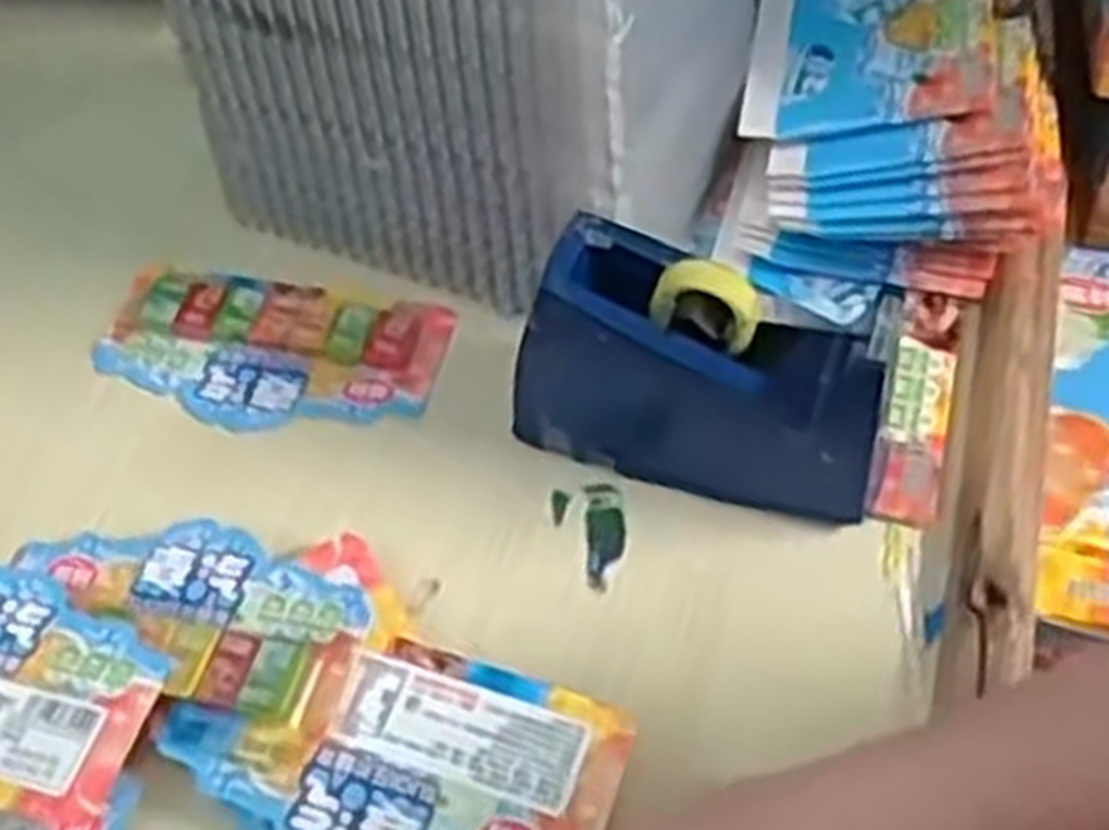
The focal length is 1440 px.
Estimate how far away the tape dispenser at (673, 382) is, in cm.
53.1
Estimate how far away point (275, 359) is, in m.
0.601
